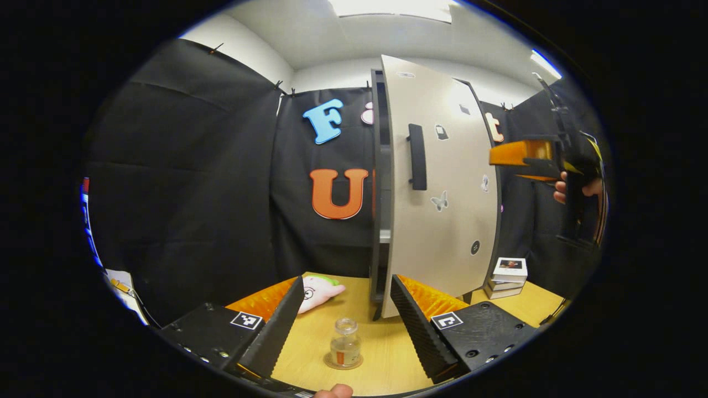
How far is the point at [347, 131] from me, looking through this camera? Answer: Around 96.8 centimeters.
Let me know how far beyond the black handle seen at [416, 156] the point at [247, 178] sits along the viewing direction. Answer: Around 53.2 centimeters deeper.
Say the depth of the tall cabinet seen at [378, 183]. Answer: The camera is 43.9 centimeters from the tall cabinet seen at [378, 183].
In the actual world, the point at [326, 257] is how far from the tall cabinet seen at [378, 183]? Answer: The distance is about 64.2 centimeters.
